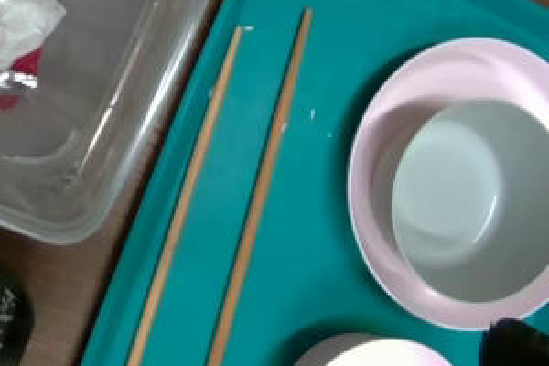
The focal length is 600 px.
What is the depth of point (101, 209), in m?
0.317
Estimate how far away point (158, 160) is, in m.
0.342
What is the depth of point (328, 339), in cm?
36.8
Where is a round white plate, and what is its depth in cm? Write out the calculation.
Position in the image: (467, 68)
Endpoints: (473, 39), (473, 328)
Span in pixels = 328 - 39 = 289 px
Actual span: about 18.6 cm
Distance = focal length * actual span / span in pixels = 600 * 18.6 / 289 = 38.6 cm
